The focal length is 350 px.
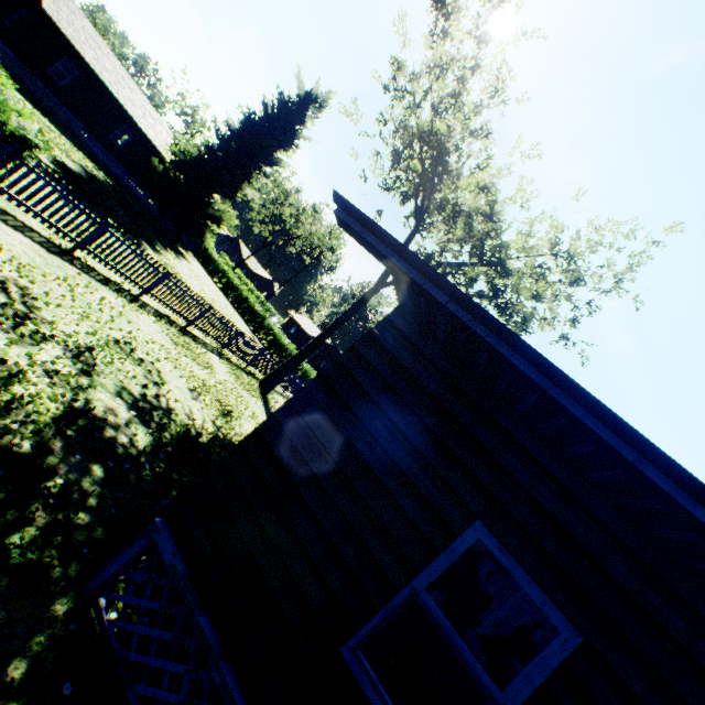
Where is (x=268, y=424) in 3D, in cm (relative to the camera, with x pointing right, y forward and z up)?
(-92, 385, -79)

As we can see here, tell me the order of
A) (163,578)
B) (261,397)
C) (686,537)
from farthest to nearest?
(261,397) → (163,578) → (686,537)

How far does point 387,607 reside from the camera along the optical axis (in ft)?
9.77

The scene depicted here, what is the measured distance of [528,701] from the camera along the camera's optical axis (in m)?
2.59

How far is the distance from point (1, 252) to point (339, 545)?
27.6 ft

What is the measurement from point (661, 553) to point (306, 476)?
2979 mm

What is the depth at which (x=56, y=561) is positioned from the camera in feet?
11.9

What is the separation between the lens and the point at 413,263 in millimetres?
2693

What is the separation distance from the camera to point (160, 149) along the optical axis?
3084cm

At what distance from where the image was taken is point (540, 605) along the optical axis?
2.76m

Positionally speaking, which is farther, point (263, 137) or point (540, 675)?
point (263, 137)

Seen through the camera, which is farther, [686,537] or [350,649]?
[350,649]

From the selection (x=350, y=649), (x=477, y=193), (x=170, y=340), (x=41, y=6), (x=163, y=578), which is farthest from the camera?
(x=41, y=6)

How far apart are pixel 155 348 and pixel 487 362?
9833mm

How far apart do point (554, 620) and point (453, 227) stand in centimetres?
2427

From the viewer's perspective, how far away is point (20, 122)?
828 centimetres

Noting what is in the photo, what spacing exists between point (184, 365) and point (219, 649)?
30.5 feet

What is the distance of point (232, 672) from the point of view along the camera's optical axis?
121 inches

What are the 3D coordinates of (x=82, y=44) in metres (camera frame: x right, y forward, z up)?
(-18.88, 24.61, 21.49)

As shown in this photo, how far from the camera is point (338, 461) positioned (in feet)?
11.6

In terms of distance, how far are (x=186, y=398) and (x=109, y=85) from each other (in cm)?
3021

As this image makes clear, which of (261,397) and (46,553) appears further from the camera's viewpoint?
(261,397)

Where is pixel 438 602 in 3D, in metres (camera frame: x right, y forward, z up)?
(2.73, 11.14, -7.89)
